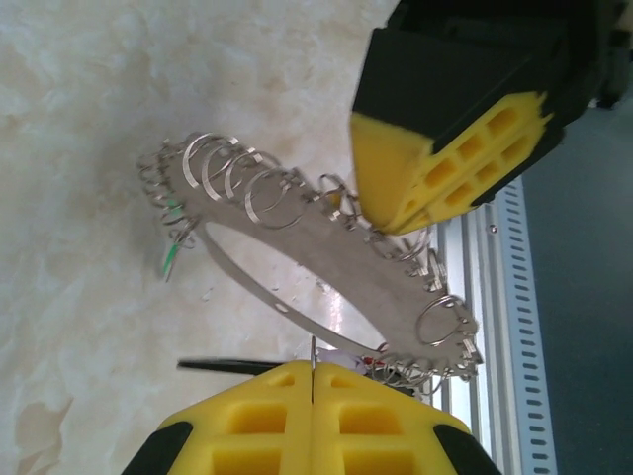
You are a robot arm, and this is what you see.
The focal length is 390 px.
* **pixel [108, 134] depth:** 30.6 cm
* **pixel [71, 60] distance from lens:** 31.6 cm
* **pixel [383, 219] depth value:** 13.6 cm
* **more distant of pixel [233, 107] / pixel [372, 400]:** pixel [233, 107]
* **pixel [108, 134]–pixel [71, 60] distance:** 7.3 cm
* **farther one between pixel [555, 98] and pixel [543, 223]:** pixel [543, 223]
